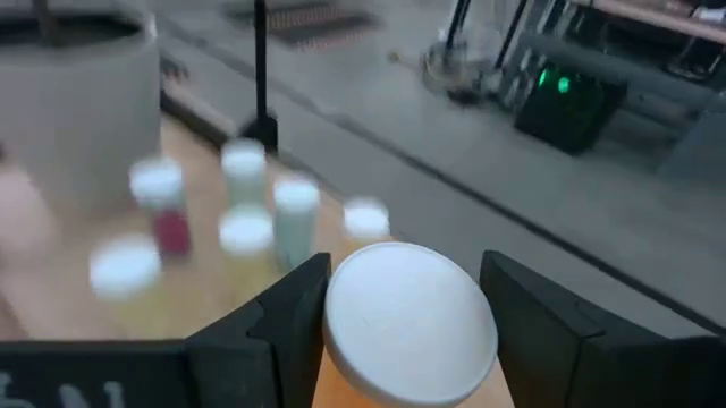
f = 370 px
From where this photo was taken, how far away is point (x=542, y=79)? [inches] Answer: The camera is 96.2 in from point (x=542, y=79).
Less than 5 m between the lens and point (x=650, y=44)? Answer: Yes
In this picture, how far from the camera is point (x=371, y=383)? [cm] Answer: I'd say 8.0 cm.
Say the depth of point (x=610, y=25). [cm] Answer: The depth is 245.5 cm.
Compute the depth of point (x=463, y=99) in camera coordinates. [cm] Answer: Close to 285.7 cm.
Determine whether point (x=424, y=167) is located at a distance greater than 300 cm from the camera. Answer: No
